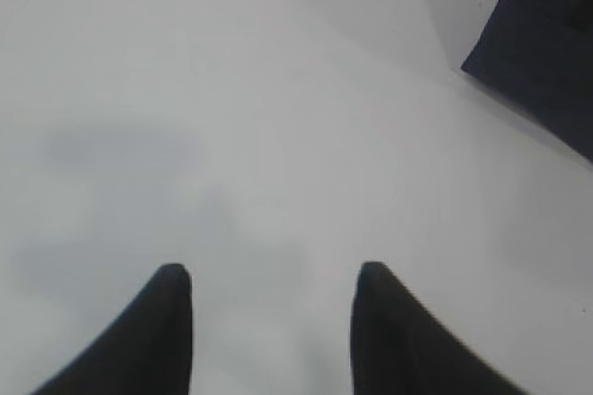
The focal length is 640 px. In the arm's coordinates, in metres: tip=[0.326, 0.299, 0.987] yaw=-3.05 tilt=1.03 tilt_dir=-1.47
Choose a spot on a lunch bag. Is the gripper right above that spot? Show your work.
Lunch bag: at (584, 33)
Where the gripper would land: below the image
Offset right in the image ~ 0.177 m
Offset up in the image ~ 0.230 m
Image right, in the arm's axes = (cos(yaw), sin(yaw)) = (cos(-3.05), sin(-3.05)) = (-0.996, -0.091)
Image up, in the arm's axes = (-sin(yaw), cos(yaw)) = (0.091, -0.996)
Move = offset right * image right + offset up * image up = 0.177 * (-0.996, -0.091) + 0.230 * (0.091, -0.996) = (-0.155, -0.245) m
New position = tip + move = (0.326, 0.299) + (-0.155, -0.245) = (0.171, 0.054) m
Distance to move = sqrt((-0.155)**2 + (-0.245)**2) = 0.290 m
Lined up (within 0.02 m)? 0.290 >= 0.02, so no
